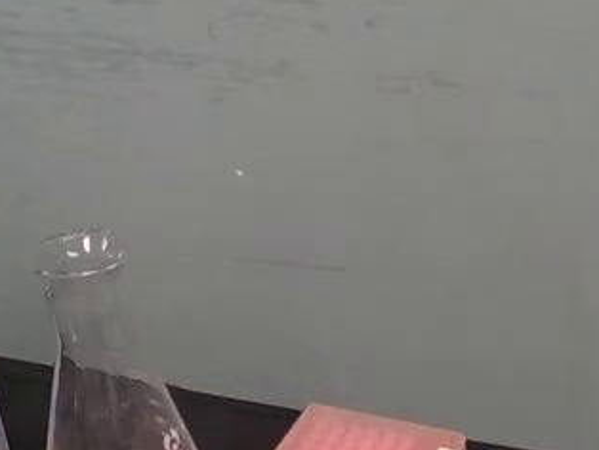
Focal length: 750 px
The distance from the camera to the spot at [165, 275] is 80.7 centimetres.
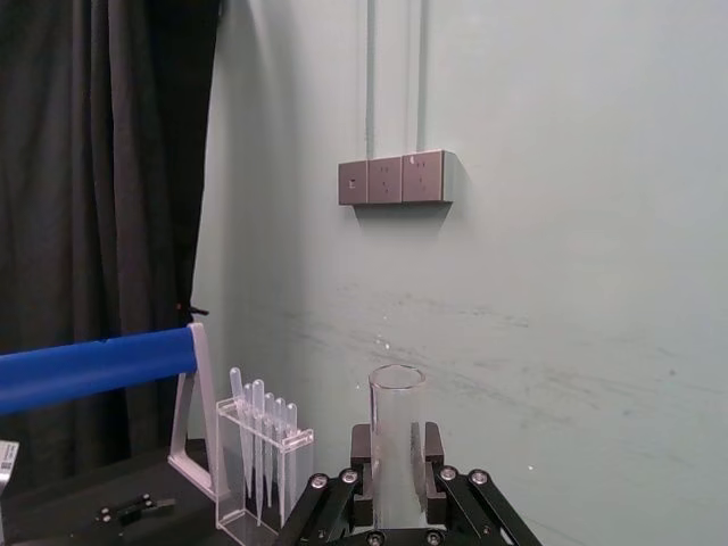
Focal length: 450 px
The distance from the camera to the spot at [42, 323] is 104.8 centimetres.
